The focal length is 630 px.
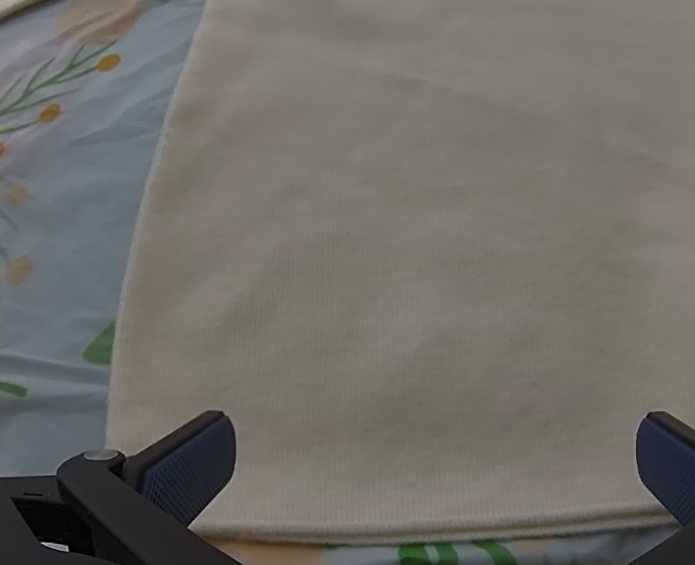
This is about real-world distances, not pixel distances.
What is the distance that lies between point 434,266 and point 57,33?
27.4cm

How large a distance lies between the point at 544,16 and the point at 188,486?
281 mm

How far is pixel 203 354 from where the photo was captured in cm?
22.6

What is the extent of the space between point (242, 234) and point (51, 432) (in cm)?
11.1

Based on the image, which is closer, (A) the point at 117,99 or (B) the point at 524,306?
(B) the point at 524,306

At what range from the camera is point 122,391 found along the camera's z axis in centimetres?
22.1

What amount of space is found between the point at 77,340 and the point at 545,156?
8.18 inches

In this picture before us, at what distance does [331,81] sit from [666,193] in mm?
158

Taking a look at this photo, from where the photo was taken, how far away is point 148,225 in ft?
0.830

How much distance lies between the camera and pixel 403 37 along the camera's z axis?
0.292 metres

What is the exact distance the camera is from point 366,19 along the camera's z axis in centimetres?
29.9

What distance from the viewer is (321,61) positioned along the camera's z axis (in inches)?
11.34

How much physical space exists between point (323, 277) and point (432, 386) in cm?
5.9

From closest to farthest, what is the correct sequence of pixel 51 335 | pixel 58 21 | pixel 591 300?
pixel 591 300, pixel 51 335, pixel 58 21

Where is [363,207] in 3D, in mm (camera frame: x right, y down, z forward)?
(6, -30, 249)

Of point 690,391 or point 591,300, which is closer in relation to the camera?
point 690,391

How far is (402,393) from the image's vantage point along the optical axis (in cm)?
21.2

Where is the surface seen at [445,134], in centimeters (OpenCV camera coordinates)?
(4.1, -6.3, 26.2)

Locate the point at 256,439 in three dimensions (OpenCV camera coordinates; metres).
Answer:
(-0.032, 0.053, 0.210)

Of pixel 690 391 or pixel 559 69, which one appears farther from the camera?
pixel 559 69

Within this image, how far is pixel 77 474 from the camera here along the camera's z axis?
3.53 inches

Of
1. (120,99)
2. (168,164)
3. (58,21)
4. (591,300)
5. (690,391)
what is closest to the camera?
(690,391)

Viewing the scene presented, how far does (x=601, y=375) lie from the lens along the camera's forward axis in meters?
0.206
